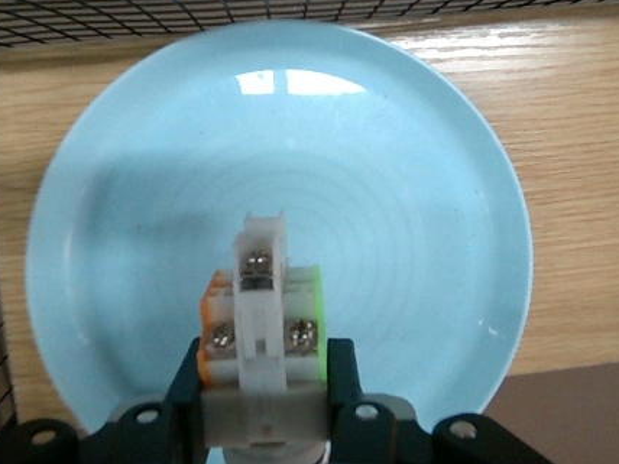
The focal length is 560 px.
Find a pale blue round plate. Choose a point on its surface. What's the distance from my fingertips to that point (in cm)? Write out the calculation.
Where the fingertips would meet: pixel (273, 371), depth: about 16.4 cm
Pale blue round plate: pixel (405, 184), depth: about 22.0 cm
Ahead = object depth - fingertip depth = 22.0 - 16.4 = 5.6 cm
Right of the fingertips: about 4.9 cm
Down from the fingertips: about -5.3 cm
Total distance = sqrt(ahead^2 + right^2 + down^2) = sqrt(5.6^2 + 4.9^2 + (-5.3)^2) = 9.1 cm
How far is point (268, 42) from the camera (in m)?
0.202
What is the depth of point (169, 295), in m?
0.218
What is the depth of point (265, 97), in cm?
21.2
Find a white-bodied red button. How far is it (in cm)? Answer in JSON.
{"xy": [261, 318], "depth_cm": 12.8}
